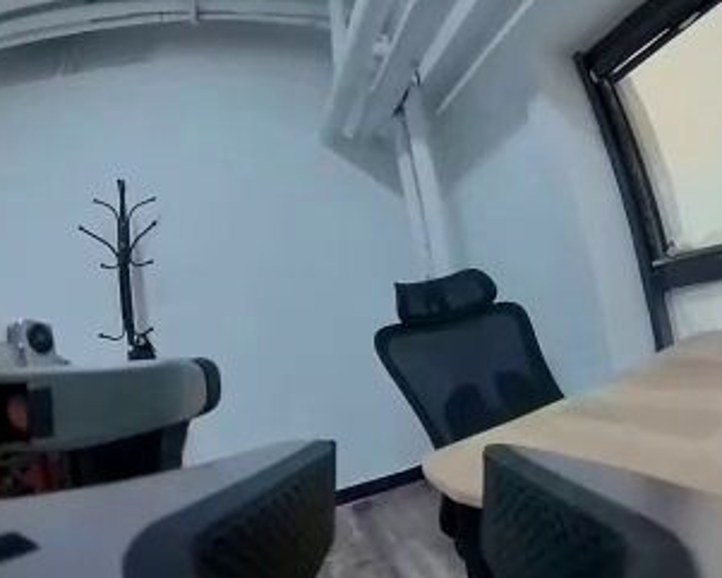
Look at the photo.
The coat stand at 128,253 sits 1.52m from the camera.
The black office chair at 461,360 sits 0.99m from the camera.
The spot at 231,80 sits 1.87m from the camera.
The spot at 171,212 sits 1.70m from the camera.
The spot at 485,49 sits 1.25m from the camera.
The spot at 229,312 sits 1.72m from the camera.
